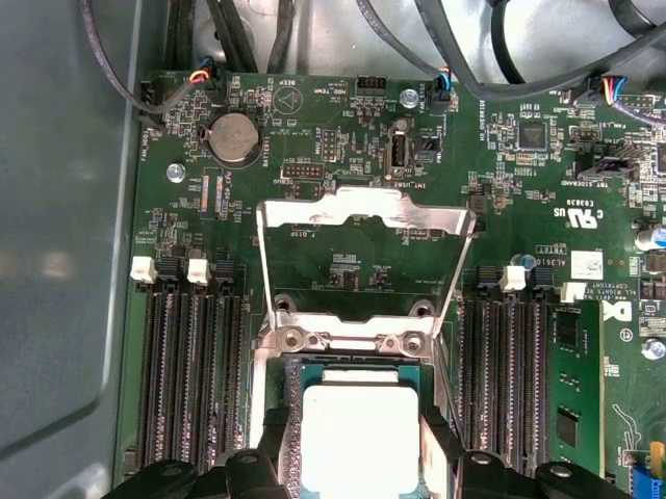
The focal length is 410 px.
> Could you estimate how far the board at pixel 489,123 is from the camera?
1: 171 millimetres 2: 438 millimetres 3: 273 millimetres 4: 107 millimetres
1
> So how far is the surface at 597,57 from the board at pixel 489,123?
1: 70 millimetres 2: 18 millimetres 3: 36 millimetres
1
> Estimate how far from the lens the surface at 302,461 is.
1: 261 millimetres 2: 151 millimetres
2
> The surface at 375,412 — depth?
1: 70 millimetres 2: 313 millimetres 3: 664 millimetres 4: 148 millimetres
4
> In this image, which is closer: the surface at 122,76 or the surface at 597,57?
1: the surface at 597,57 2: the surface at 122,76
2
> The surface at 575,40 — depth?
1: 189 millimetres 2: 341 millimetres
1
